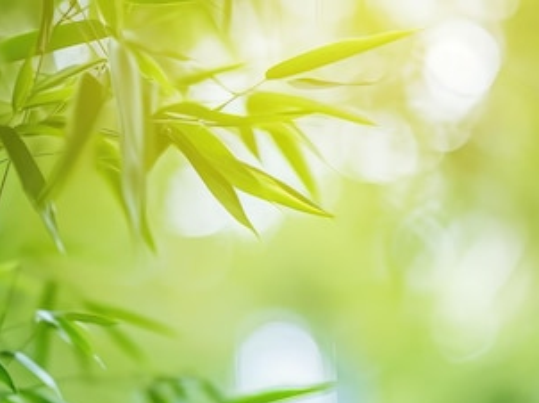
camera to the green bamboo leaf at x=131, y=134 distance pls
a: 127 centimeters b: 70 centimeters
b
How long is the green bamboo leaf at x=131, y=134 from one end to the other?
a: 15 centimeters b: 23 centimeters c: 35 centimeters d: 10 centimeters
d
